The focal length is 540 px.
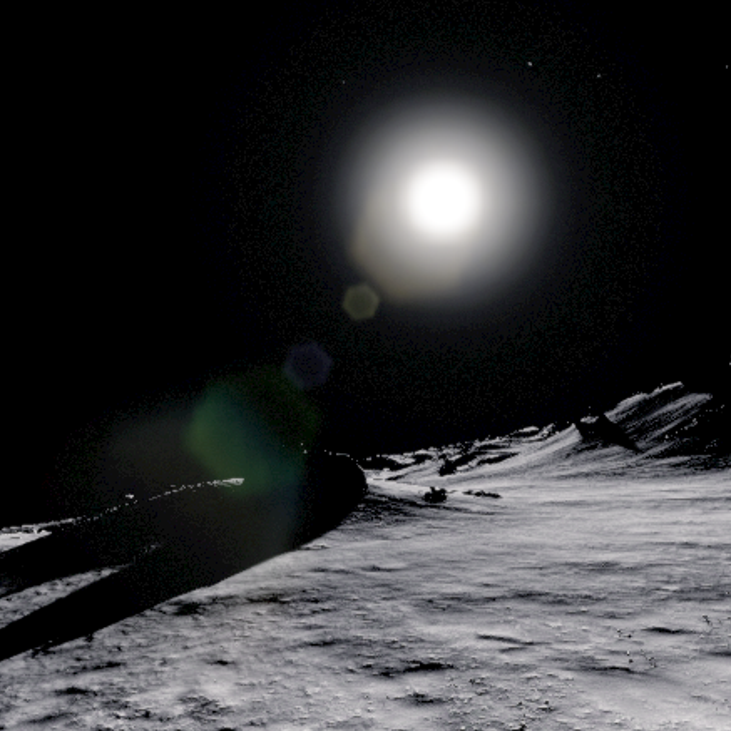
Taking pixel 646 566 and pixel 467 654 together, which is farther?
pixel 646 566

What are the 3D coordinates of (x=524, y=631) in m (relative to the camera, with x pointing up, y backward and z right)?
(-4.21, -8.91, 2.48)

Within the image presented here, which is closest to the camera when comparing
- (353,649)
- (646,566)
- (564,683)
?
(564,683)

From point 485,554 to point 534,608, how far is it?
560 cm

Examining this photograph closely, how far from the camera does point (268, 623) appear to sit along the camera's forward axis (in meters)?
11.1

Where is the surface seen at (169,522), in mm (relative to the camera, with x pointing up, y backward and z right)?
(-7547, -25586, -9407)

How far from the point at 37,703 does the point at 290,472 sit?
753 inches

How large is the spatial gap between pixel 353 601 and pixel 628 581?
564 cm

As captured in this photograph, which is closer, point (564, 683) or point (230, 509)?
point (564, 683)

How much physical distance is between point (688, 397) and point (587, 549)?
6038 centimetres

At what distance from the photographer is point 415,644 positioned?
8699 mm

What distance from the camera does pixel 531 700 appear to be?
21.1 ft

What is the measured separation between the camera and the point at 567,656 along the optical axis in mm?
7673

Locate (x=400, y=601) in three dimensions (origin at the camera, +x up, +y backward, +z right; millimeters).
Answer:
(-4885, -11458, 682)

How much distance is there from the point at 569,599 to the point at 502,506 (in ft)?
57.8

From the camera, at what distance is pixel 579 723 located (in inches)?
229

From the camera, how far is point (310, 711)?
6.74 metres

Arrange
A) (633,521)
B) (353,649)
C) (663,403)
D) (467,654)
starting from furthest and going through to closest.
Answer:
1. (663,403)
2. (633,521)
3. (353,649)
4. (467,654)

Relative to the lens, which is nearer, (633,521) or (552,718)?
(552,718)

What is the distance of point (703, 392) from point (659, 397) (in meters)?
10.4

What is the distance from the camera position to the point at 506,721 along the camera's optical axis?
19.7 ft

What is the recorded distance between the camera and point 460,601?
36.2 feet

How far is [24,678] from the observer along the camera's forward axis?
970cm
